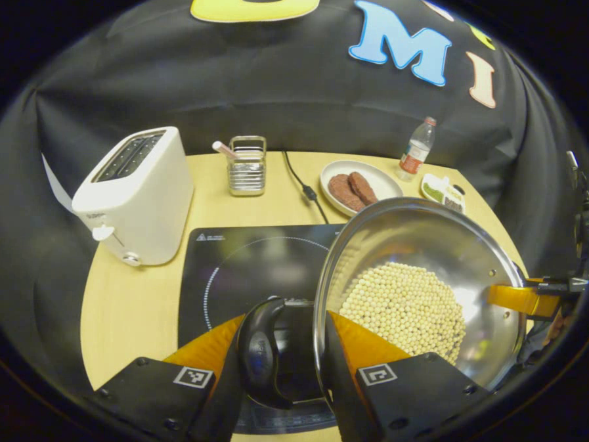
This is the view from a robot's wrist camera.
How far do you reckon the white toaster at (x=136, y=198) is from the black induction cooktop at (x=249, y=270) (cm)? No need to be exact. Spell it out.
Eighteen centimetres.
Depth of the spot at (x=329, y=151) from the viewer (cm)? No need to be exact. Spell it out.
Fifty-eight centimetres.
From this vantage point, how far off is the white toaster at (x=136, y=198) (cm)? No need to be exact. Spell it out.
Nineteen centimetres.
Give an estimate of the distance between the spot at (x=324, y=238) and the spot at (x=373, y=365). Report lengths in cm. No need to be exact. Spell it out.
Twenty-five centimetres.
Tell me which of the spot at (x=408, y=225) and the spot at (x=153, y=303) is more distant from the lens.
The spot at (x=153, y=303).
